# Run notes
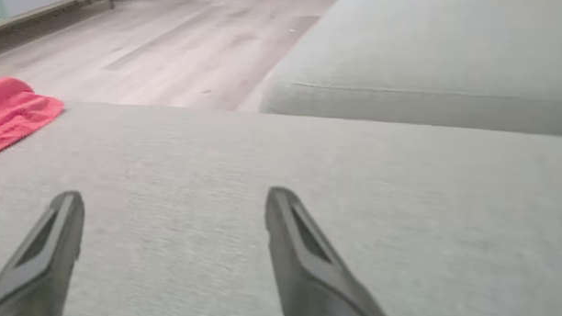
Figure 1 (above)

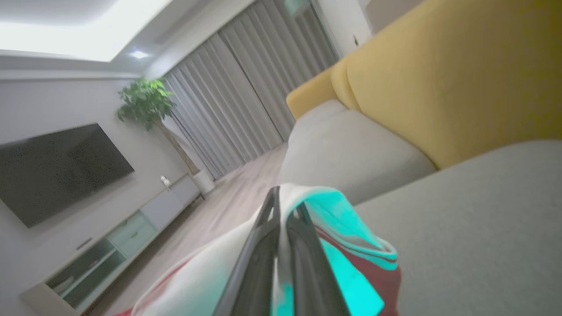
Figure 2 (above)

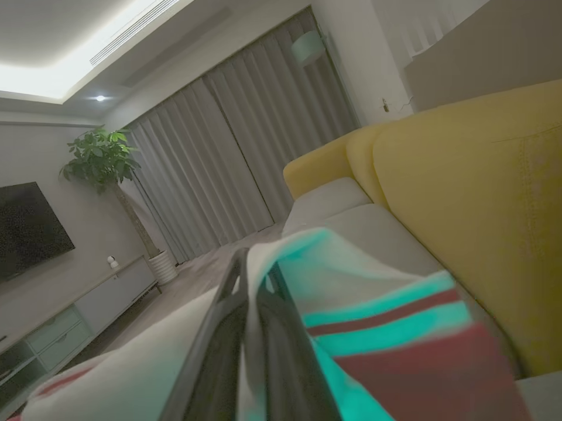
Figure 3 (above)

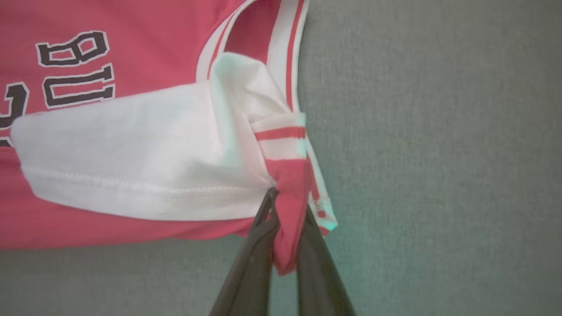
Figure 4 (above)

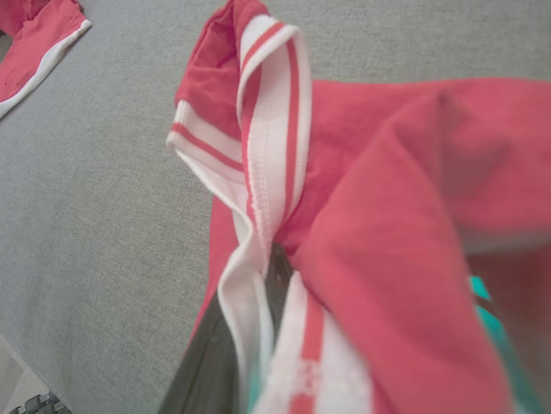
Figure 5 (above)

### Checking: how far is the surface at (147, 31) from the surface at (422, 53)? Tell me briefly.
I'd say 0.241 m.

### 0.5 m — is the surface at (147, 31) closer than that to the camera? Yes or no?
yes

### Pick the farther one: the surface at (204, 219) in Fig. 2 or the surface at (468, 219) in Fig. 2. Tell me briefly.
Farther: the surface at (204, 219) in Fig. 2

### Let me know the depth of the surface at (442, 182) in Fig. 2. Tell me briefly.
About 0.389 m from the camera.

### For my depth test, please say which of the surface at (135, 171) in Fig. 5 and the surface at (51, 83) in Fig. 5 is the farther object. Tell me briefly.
The surface at (51, 83) in Fig. 5 is more distant.

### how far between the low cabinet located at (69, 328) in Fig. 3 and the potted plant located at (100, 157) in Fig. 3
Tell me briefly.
Looks like 1.884 m.

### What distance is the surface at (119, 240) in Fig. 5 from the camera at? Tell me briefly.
Approximately 0.182 m.

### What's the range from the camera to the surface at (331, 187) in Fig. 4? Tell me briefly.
Maybe 0.147 m.

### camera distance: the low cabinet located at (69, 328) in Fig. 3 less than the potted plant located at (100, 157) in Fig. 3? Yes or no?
yes

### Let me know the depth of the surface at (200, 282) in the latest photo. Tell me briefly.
0.149 m, roughly.

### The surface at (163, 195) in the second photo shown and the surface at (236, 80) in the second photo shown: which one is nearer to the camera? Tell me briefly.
Going with the surface at (163, 195) in the second photo shown.

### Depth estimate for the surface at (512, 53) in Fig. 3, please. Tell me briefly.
Looks like 0.784 m.

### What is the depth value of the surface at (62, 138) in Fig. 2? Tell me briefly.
The depth is 2.182 m.

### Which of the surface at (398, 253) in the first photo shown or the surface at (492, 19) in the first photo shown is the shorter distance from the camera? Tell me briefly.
That's the surface at (398, 253) in the first photo shown.

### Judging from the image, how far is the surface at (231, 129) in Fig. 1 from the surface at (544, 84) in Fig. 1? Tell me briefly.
Around 0.378 m, point to point.

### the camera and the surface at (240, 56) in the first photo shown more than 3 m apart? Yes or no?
no

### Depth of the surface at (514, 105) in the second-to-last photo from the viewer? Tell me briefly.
I'd estimate 0.153 m.

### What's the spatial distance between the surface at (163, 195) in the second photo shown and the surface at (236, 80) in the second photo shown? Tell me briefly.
Around 2.215 m, point to point.

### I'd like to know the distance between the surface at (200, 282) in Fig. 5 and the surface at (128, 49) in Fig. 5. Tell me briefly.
Somewhere around 0.241 m.

